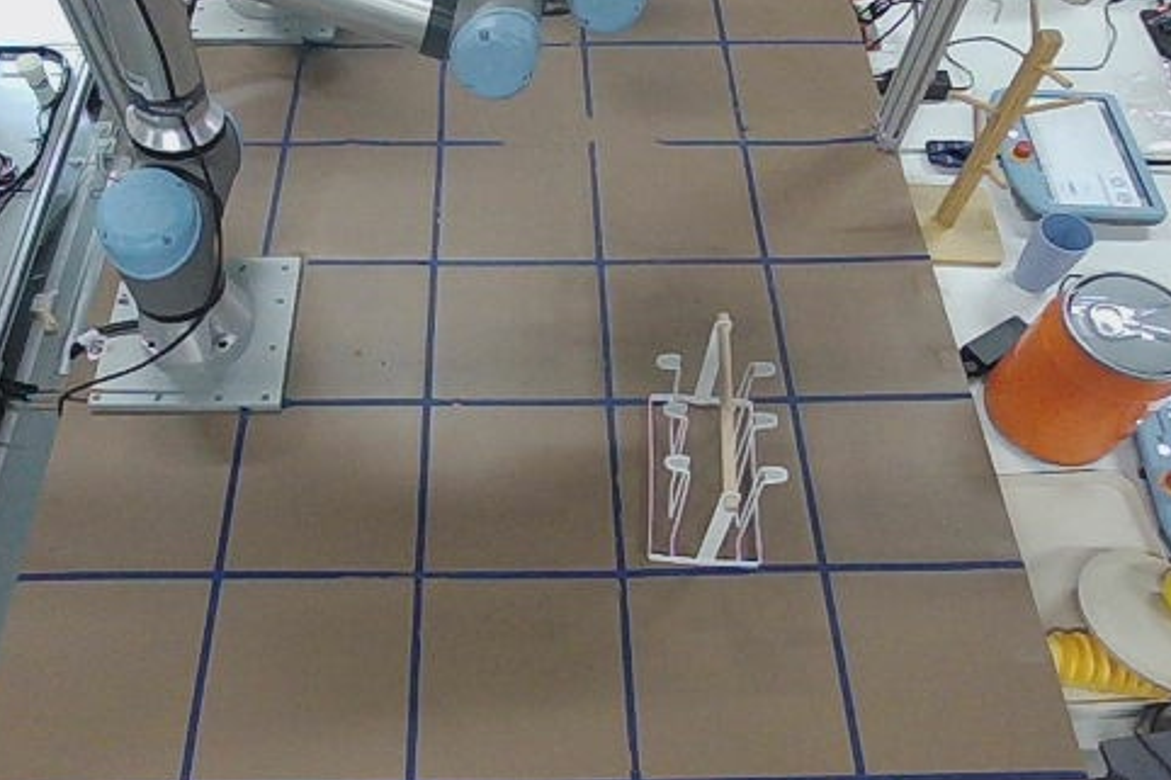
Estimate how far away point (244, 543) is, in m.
1.083
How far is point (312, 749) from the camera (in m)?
0.963
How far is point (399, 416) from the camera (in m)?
1.170
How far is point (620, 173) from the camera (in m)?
1.391
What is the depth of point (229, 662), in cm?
101.2
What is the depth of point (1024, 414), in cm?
116.8
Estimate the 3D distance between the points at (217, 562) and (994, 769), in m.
0.895
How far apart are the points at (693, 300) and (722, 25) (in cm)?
61.2
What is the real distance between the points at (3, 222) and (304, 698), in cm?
178.8
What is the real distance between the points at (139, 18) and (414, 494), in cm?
59.8
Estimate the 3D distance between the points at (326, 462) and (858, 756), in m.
0.703
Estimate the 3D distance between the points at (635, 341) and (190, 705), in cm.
71.6
